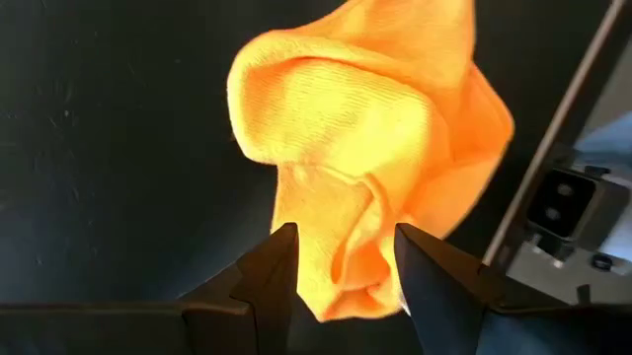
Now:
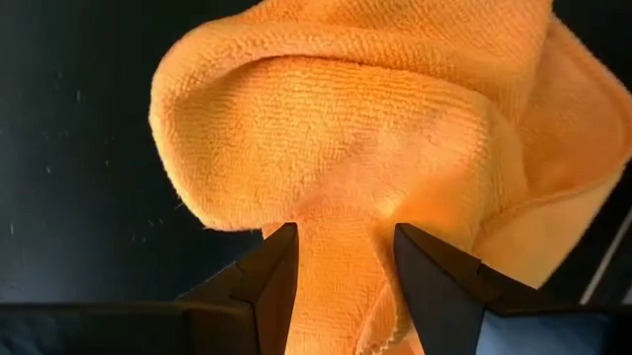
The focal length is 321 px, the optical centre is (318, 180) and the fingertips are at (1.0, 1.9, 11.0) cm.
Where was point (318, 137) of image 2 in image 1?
[330, 109]
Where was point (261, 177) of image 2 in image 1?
[289, 128]
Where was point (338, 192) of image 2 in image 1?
[334, 145]
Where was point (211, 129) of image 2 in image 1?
[264, 93]
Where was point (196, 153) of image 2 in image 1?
[251, 106]
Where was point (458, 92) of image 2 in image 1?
[417, 95]
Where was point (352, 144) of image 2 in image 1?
[348, 114]
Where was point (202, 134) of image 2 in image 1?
[259, 95]
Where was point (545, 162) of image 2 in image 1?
[459, 146]
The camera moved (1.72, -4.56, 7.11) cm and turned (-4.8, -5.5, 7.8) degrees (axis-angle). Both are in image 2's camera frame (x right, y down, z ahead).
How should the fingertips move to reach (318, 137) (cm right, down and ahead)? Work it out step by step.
In image 1: (330, 109)
Lens distortion: small
With the camera's turn undone = (330, 109) rotated by (4.8, 5.5, -7.8) degrees = (350, 77)
Disparity in y = 77 - 137 = -60 px
Pixels from centre = 77 - 180 = -103 px
Depth = (focal length × move down - pixels from centre × move ahead) / disparity = (321 × (-4.56) - (-103) × 7.11) / (-60) = (-1463.76 - (-732.33)) / (-60) = -731.43 / (-60) = 12.2 cm
Right of the camera = (x - centre x) × depth / focal length = (318 - 318) × 12.2 / 321 = 0.0 cm
Down from the camera = (y - centre y) × depth / focal length = (137 - 180) × 12.2 / 321 = -1.6 cm
From the fingertips = (right, down, depth) - fingertips = (0.0, -1.6, 12.2) - (1.0, 1.9, 11.0) = (-1.0, -3.5, 1.2) cm
Between the fingers? no
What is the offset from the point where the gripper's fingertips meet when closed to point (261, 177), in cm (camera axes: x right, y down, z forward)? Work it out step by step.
In image 1: (289, 128)
Lens distortion: small
With the camera's turn undone = (289, 128) rotated by (4.8, 5.5, -7.8) degrees = (311, 103)
Disparity in y = 103 - 177 = -74 px
Pixels from centre = 103 - 180 = -77 px
Depth = (focal length × move down - pixels from centre × move ahead) / disparity = (321 × (-4.56) - (-77) × 7.11) / (-74) = (-1463.76 - (-547.47)) / (-74) = -916.29 / (-74) = 12.4 cm
Right of the camera = (x - centre x) × depth / focal length = (261 - 318) × 12.4 / 321 = -2.2 cm
Down from the camera = (y - centre y) × depth / focal length = (177 - 180) × 12.4 / 321 = -0.1 cm
From the fingertips = (right, down, depth) - fingertips = (-2.2, -0.1, 12.4) - (1.0, 1.9, 11.0) = (-3.2, -2.0, 1.4) cm
Between the fingers? no
